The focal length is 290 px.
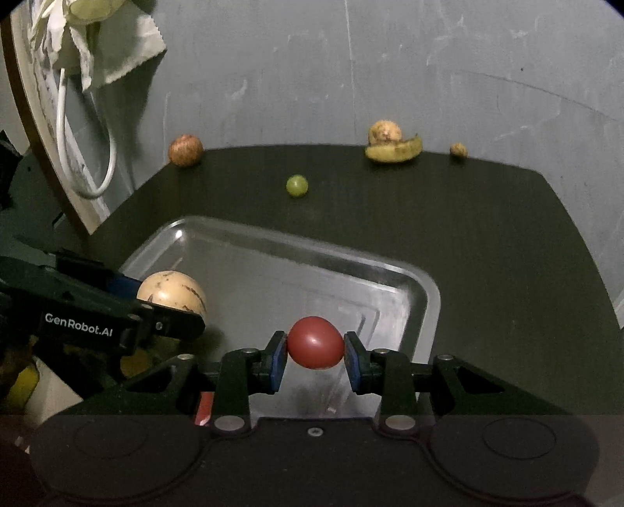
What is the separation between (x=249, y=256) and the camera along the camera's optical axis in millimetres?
301

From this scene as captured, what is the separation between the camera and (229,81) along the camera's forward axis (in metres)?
0.45

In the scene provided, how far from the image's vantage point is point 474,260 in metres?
0.27

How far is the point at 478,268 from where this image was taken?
264 millimetres

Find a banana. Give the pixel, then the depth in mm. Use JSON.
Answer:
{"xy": [394, 150], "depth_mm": 403}

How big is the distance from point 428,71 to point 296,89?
0.746ft

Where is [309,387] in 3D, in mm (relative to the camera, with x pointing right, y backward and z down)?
(-5, -198, 87)

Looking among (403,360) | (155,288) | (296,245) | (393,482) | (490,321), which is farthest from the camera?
(296,245)

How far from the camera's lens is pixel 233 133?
0.53 metres

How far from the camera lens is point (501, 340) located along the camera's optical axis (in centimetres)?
20.4

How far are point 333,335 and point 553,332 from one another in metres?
0.22

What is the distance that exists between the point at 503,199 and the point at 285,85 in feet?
1.33

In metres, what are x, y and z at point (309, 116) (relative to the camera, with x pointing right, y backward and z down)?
(-0.014, -0.475, -0.272)

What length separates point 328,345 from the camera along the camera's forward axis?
0.419 ft

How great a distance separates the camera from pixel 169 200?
41.9 centimetres

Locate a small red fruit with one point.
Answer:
(315,348)

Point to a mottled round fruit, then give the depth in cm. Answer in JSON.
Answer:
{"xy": [384, 132], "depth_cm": 41.9}

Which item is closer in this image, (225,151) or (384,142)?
(384,142)

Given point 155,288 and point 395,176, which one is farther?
point 395,176

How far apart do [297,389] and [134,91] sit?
70.8 centimetres

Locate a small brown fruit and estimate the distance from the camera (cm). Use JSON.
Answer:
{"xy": [458, 149], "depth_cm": 42.5}
